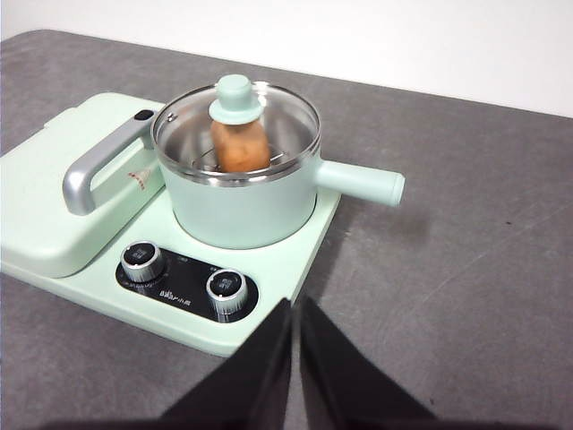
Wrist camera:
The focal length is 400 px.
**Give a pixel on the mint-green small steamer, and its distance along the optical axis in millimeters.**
241,206, 348 millimetres

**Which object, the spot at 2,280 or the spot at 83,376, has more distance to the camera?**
the spot at 2,280

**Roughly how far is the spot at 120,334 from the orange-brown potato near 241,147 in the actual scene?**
211 millimetres

